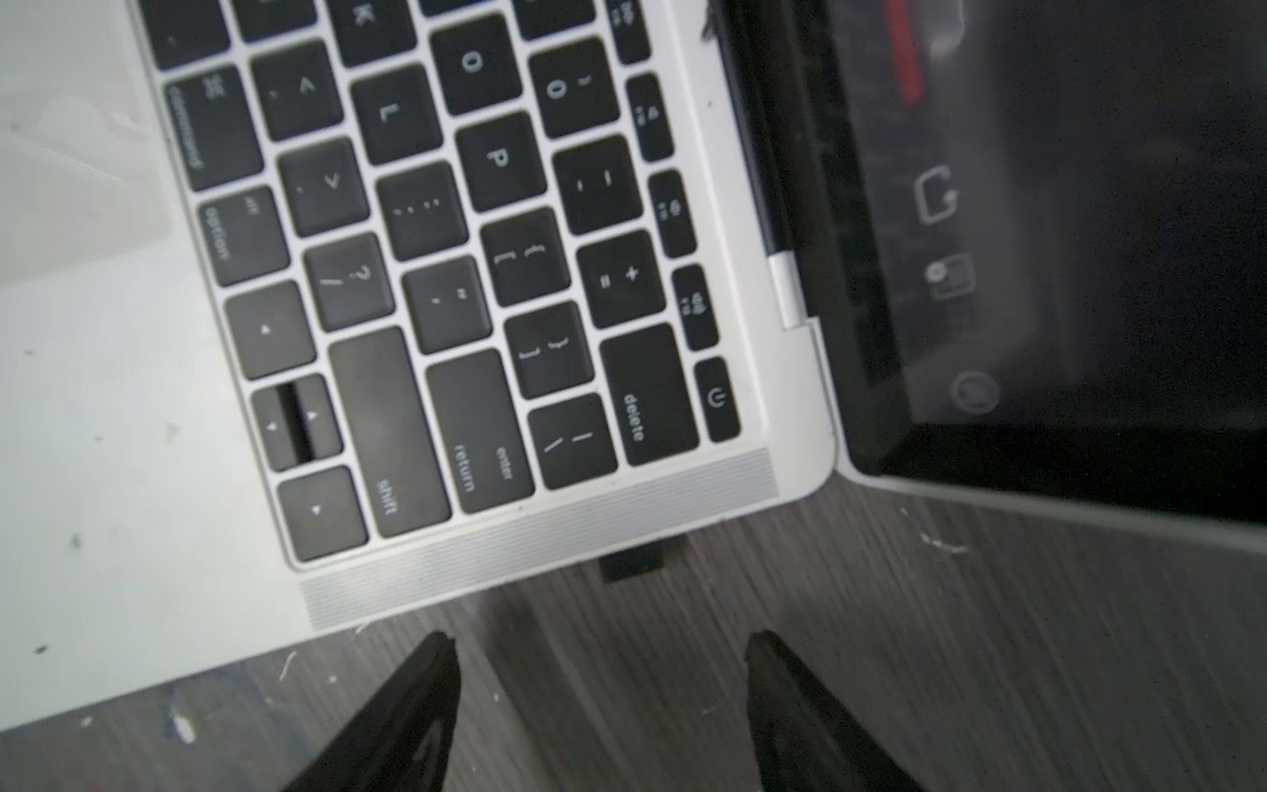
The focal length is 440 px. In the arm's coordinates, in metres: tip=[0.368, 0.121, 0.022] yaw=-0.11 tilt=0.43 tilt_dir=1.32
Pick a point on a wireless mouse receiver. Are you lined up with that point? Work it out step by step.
Wireless mouse receiver: pixel (635, 559)
Spot straight below the gripper: (610, 624)
Gap right in the image ≈ 0.005 m
Gap up in the image ≈ 0.017 m
Image right, in the arm's axes = (cos(yaw), sin(yaw)) = (cos(-0.11), sin(-0.11)) = (0.994, -0.110)
Image up, in the arm's axes = (-sin(yaw), cos(yaw)) = (0.110, 0.994)
Move = gap right * image right + gap up * image up = 0.005 * (0.994, -0.110) + 0.017 * (0.110, 0.994) = (0.007, 0.016) m
Goal = tip + move = (0.368, 0.121) + (0.007, 0.016) = (0.375, 0.137) m
Length of the move = sqrt(0.007^2 + 0.016^2) = 0.017 m
Lined up (within 0.02 m)? 0.017 < 0.02, so yes
